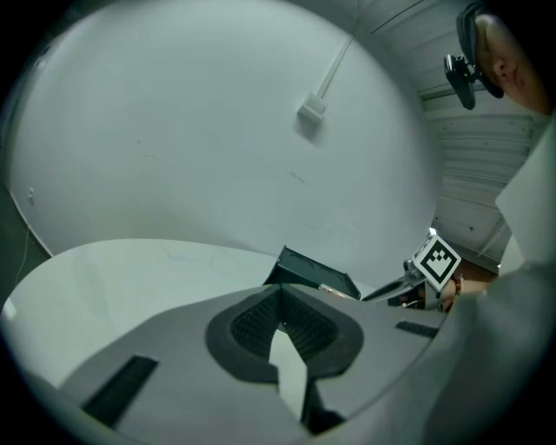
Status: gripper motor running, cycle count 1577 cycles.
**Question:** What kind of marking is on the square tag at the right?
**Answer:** A black and white blocky, code-like pattern

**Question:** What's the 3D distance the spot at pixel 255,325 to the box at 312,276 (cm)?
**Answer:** about 27.4 cm

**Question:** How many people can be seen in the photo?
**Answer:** There is one person, partly visible at the upper right.

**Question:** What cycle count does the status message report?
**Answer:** The status message reports 1577 cycles.

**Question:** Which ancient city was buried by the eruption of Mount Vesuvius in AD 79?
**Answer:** Pompeii

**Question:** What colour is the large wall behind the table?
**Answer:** The wall is white.

